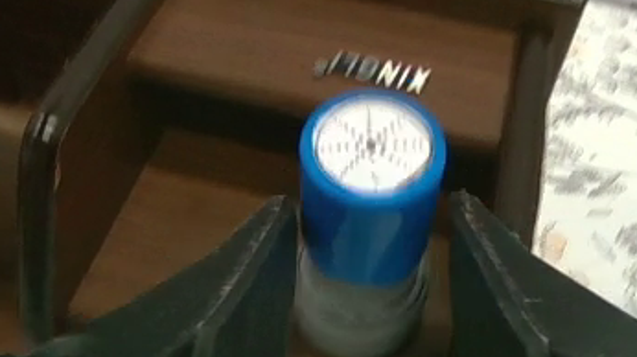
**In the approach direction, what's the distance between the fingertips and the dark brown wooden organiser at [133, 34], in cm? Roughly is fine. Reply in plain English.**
Close to 5 cm.

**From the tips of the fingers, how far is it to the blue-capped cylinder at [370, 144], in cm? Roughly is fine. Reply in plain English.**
2 cm away.

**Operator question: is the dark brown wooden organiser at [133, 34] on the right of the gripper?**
No

